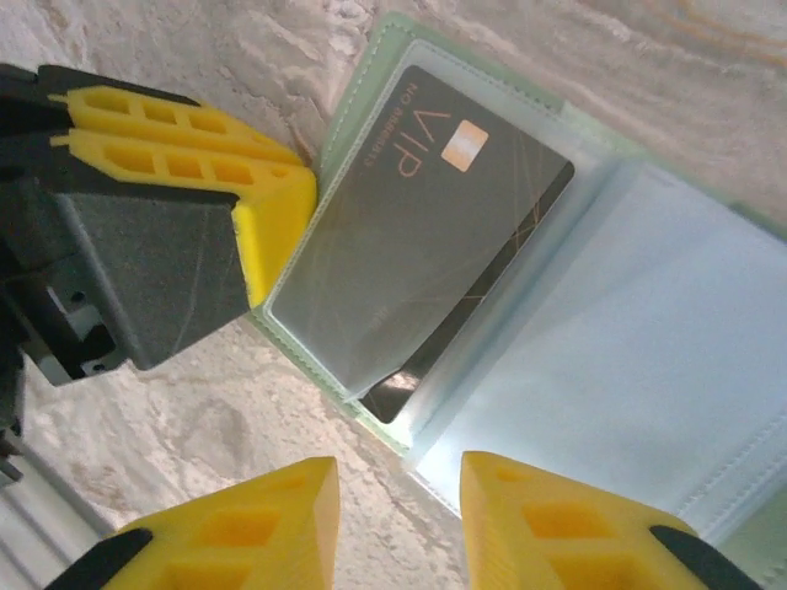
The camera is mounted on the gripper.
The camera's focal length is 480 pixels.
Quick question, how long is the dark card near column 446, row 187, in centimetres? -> 9.1 centimetres.
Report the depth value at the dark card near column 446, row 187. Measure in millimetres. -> 134 millimetres.
